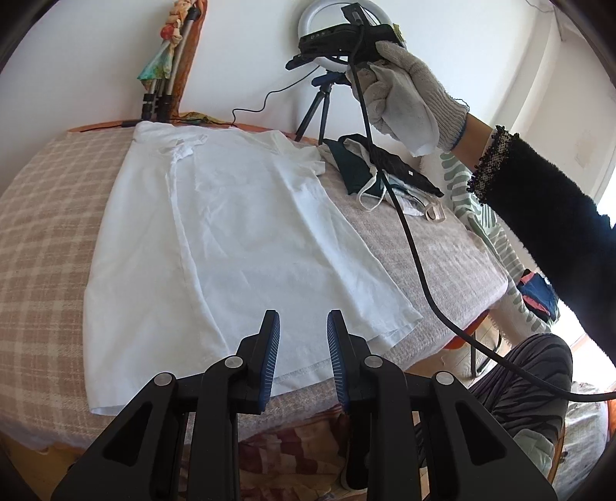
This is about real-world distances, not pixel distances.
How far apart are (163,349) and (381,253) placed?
0.961 feet

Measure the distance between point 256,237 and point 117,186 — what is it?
0.200 meters

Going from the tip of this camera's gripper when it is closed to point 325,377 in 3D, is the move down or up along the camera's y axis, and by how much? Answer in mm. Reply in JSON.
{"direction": "down", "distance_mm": 61}

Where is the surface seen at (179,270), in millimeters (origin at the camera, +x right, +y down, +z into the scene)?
(-107, 13, 184)

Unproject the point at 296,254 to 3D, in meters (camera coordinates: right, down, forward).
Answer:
(-0.007, -0.001, 0.247)

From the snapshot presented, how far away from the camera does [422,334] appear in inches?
9.56

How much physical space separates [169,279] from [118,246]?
68 mm

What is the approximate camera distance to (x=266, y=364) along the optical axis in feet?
0.257

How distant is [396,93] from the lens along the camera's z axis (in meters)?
0.191

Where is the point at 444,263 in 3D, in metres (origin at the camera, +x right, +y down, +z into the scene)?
(0.266, 0.015, 0.392)

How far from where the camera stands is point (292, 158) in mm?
437

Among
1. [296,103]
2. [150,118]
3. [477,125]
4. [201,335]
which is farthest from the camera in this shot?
[296,103]

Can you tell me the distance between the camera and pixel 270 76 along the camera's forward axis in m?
0.495

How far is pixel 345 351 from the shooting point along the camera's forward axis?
0.274 ft

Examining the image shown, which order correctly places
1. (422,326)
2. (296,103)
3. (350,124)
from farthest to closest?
1. (350,124)
2. (296,103)
3. (422,326)

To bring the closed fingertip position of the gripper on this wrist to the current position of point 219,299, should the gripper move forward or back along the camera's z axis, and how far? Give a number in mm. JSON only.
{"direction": "forward", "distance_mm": 51}

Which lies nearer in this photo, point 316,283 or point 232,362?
point 232,362

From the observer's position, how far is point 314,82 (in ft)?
1.046

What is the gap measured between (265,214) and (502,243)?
128.6 cm

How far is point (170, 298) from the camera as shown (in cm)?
16.4

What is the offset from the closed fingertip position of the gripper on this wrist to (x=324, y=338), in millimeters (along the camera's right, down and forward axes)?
(18, 36, 62)

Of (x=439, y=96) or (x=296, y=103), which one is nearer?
(x=439, y=96)

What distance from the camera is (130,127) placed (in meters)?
0.368

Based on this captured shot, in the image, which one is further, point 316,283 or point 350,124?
point 350,124

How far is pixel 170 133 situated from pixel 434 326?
0.540 metres

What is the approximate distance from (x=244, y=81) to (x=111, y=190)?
0.462 metres

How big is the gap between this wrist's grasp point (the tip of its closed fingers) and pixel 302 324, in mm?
69
